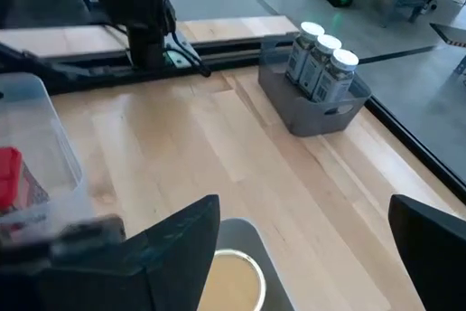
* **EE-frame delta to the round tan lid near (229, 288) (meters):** left 0.05, down 0.11, forward 0.07
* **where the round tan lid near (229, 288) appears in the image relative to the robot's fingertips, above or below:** below
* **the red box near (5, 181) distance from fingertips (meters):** 0.29
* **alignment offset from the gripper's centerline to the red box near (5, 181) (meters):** left 0.25, down 0.05
